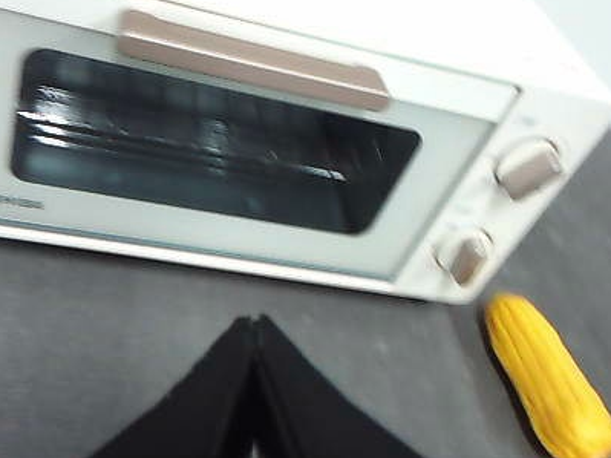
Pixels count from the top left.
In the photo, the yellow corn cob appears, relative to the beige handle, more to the right.
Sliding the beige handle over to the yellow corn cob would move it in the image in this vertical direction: down.
